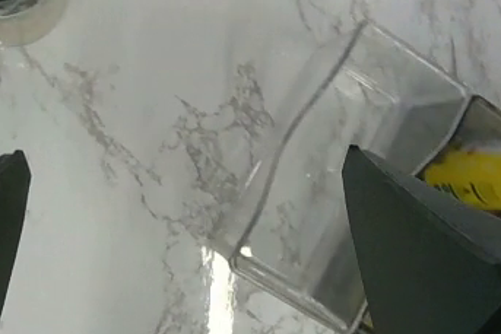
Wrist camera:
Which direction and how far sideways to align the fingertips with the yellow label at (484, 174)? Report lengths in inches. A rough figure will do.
7 to the right
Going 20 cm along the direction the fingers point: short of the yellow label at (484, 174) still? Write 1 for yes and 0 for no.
0
